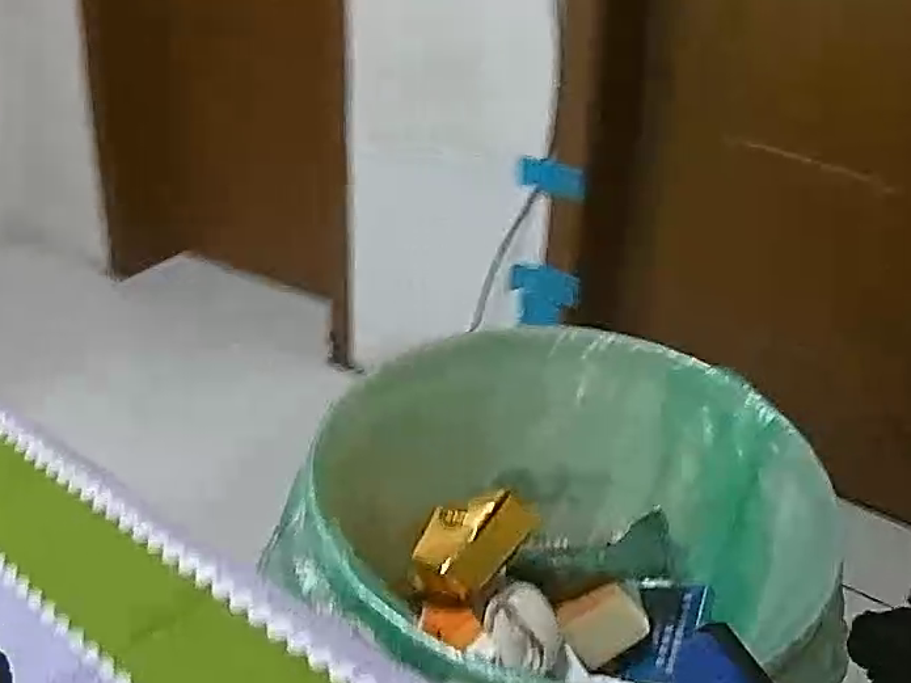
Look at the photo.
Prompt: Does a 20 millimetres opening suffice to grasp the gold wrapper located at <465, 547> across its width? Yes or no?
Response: no

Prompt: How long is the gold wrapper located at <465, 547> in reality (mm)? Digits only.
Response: 65

